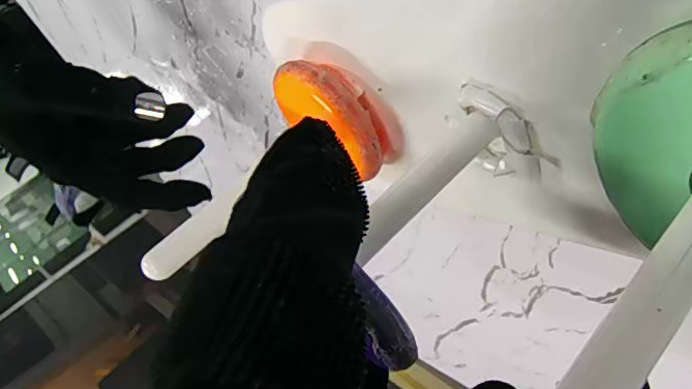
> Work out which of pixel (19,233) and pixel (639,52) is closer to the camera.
Pixel (639,52)
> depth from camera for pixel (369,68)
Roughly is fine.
18 cm
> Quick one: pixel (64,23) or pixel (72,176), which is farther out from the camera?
Pixel (64,23)
